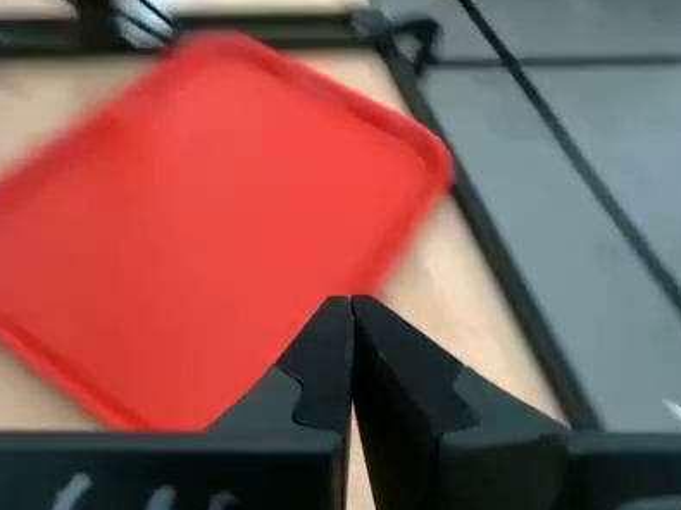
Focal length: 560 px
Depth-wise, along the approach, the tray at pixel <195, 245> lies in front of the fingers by 37.5 cm.
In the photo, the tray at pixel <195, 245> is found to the left of the gripper.
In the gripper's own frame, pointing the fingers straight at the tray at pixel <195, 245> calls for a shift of 10.0 cm left and 14.4 cm down.
